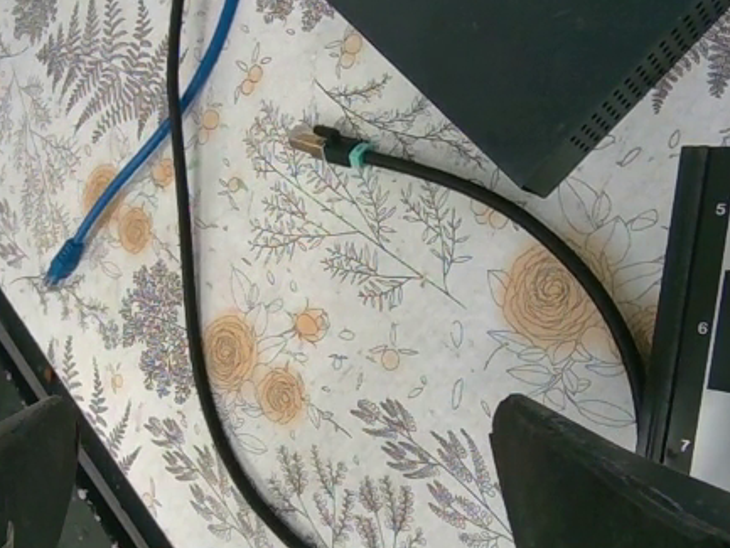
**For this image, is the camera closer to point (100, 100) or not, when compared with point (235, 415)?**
no

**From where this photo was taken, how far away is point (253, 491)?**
about 0.355 metres

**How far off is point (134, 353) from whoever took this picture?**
about 0.417 metres

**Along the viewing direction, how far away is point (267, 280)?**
about 0.368 metres

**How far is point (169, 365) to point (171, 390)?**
about 0.014 metres

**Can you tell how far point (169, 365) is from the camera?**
about 0.399 metres

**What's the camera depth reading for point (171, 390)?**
about 0.397 metres

